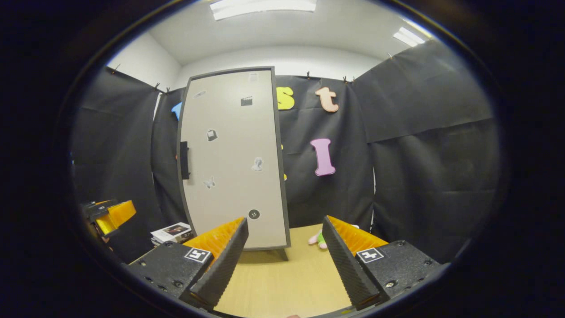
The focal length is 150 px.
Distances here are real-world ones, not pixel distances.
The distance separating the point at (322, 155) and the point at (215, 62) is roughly 1.733 meters.
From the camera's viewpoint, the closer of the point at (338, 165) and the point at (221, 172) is the point at (221, 172).
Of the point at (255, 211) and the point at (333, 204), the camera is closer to the point at (255, 211).
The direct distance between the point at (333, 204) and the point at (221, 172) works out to 0.911 meters.
